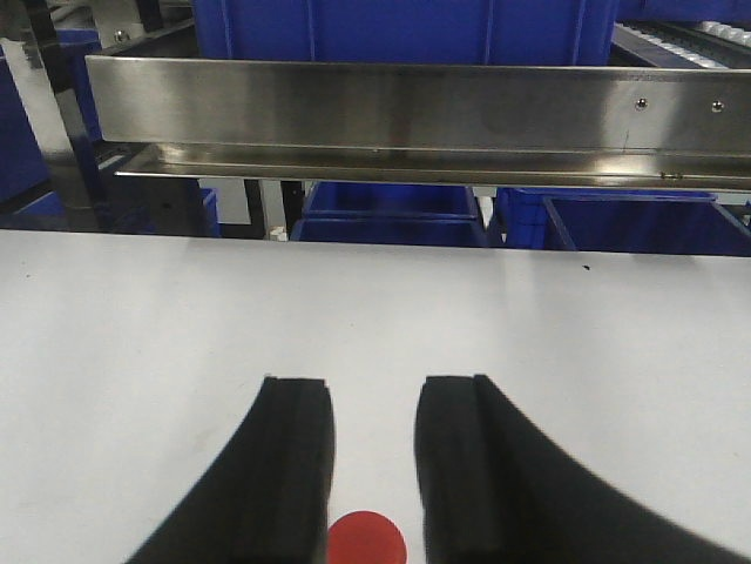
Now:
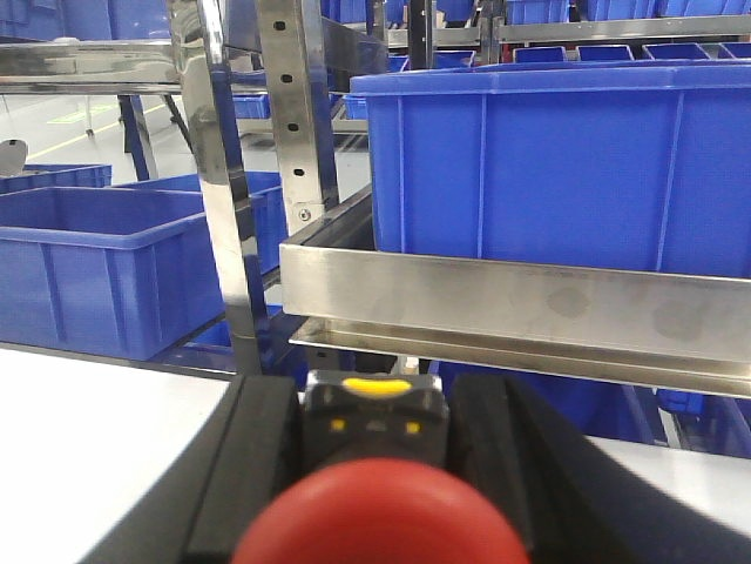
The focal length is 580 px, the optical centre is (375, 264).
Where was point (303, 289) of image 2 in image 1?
[122, 109]
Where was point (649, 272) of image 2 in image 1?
[478, 65]
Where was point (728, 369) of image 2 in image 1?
[549, 166]
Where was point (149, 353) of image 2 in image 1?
out of view
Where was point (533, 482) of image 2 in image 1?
on the gripper
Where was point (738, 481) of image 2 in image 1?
[559, 267]
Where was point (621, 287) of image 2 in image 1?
[454, 83]
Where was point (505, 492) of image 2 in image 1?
on the gripper
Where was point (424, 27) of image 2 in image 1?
out of view
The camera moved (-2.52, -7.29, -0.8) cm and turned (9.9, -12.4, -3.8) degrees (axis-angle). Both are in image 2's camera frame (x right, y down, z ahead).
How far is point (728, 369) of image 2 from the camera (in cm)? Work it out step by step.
Match in image 1: (549, 166)
Lens distortion: small
Corrected for the turn = (549, 166) rotated by (-9.9, 12.4, 3.8) degrees = (698, 280)
Parallax in y = 280 - 369 = -89 px
Pixels from centre = 280 - 264 = 16 px
Depth = (focal length × move down - pixels from centre × move ahead) / parallax = (580 × (-7.29) - 16 × (-0.8)) / (-89) = (-4228.2 - (-12.8)) / (-89) = -4215.4 / (-89) = 47.4 cm
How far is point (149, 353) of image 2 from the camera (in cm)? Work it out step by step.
Match in image 1: out of view, so can't triangulate
Estimated depth ≈ 76.9 cm
